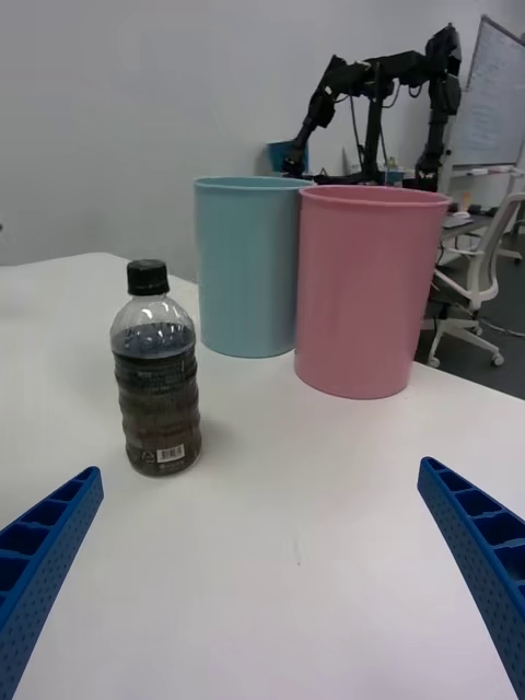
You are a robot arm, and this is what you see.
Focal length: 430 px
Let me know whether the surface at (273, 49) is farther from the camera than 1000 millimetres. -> Yep
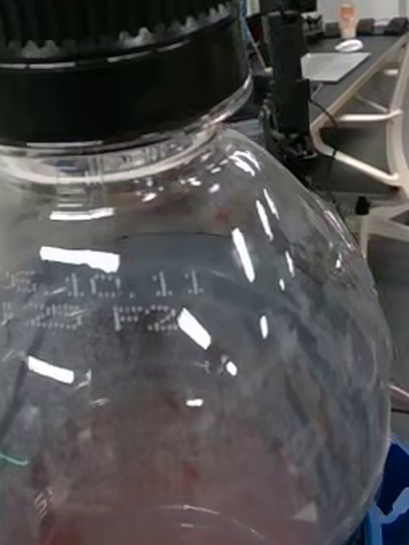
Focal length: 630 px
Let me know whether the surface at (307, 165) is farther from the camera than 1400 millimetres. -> Nope
